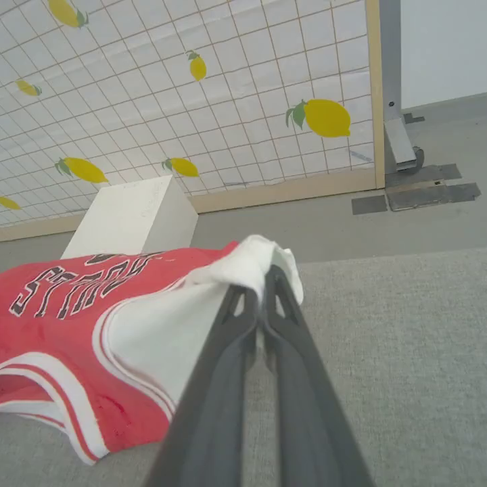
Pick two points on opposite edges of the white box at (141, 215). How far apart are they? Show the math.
True span ≈ 27.0 cm
Edge pixels: (80, 223), (194, 209)
Apparent span = √((194 − 80)² + (223 − 209)²) = 115 px
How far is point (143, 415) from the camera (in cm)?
19.0
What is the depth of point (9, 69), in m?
0.625
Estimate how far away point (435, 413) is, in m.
0.164
